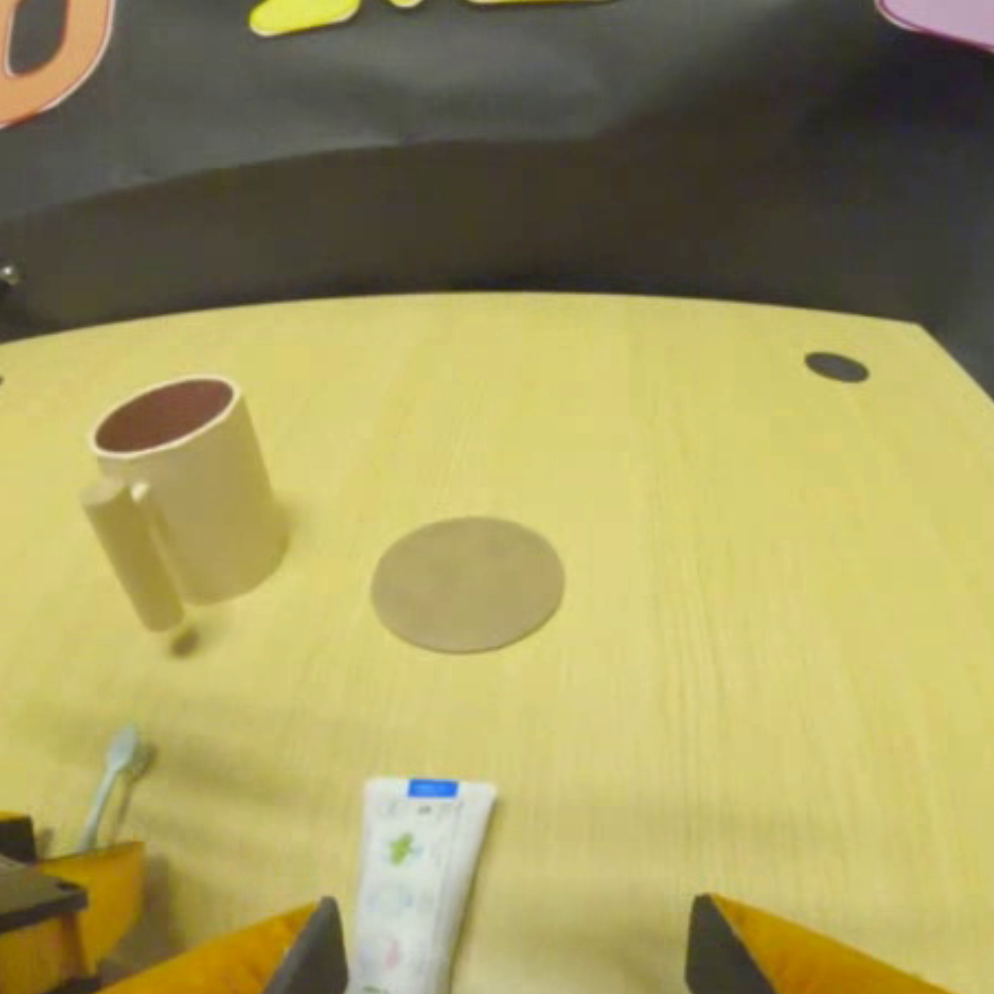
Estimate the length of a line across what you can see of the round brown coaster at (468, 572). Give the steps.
True size ≈ 9.0 cm
Edge pixels: (373, 585), (563, 585)
Size in pixels = 563 - 373 = 190 px
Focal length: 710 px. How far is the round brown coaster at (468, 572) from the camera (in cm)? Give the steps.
Depth = focal length * true size / size in pixels = 710 * 9.0 / 190 = 33.6 cm
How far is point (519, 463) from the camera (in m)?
0.414
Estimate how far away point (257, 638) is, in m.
0.307
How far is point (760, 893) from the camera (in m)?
0.211
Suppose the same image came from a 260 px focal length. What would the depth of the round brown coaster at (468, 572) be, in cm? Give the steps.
Depth = focal length * true size / size in pixels = 260 * 9.0 / 190 = 12.3 cm
